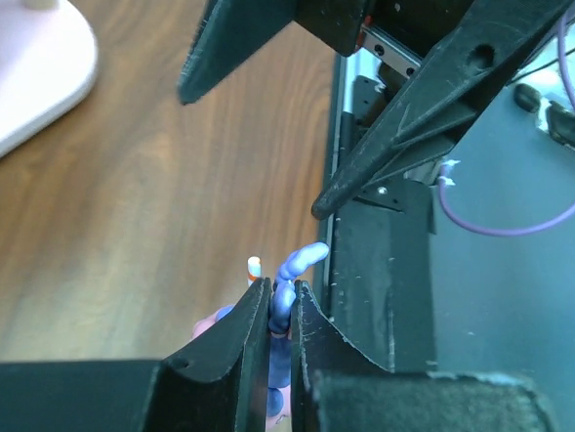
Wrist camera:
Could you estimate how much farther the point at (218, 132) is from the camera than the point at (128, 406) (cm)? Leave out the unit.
36.7

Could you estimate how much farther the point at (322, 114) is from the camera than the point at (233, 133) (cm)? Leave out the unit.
6.3

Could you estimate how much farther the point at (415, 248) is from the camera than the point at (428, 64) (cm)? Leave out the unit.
28.2

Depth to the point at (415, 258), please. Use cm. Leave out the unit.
40.3

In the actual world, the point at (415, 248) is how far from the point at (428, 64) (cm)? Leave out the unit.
30.9

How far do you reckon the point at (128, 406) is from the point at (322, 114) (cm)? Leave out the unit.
46.1

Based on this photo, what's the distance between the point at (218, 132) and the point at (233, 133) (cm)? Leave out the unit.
1.6

